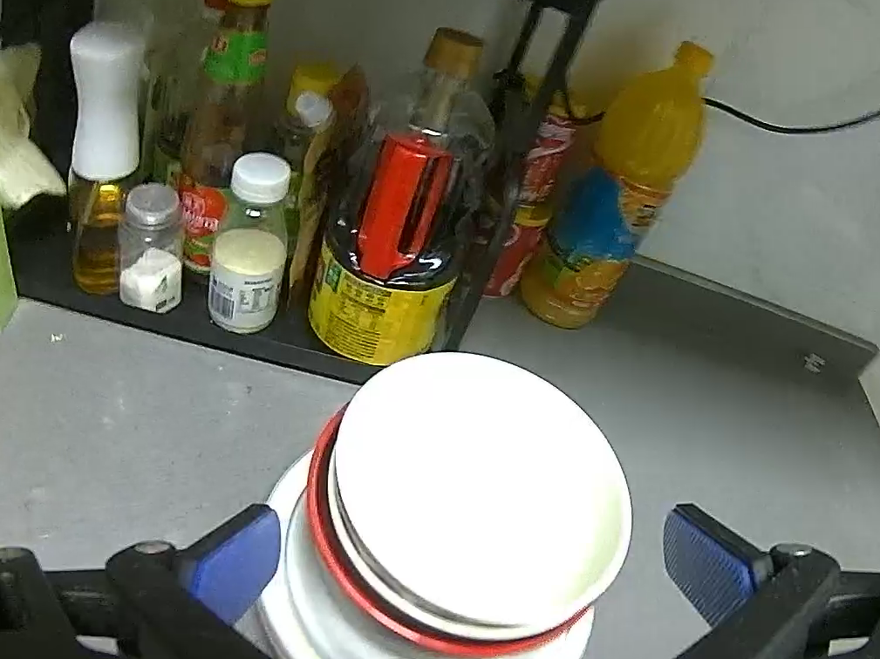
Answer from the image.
Operator: From this photo, how wide is the white bowl @ (483,490) in cm? No need to be exact.
Robot: 14
Operator: Tell me the distance from the viewpoint to the white bowl @ (483,490). (in cm) No need to be exact.
Robot: 29
